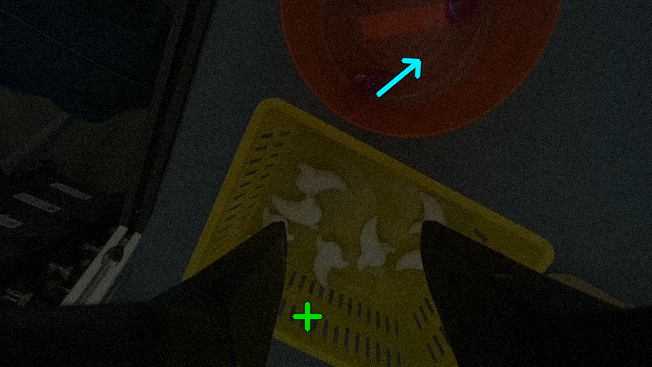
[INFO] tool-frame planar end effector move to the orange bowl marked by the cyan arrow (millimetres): 42 right and 54 up
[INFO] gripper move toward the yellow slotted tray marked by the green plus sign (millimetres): 21 left, 88 down and 60 forward
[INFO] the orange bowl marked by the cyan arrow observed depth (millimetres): 185
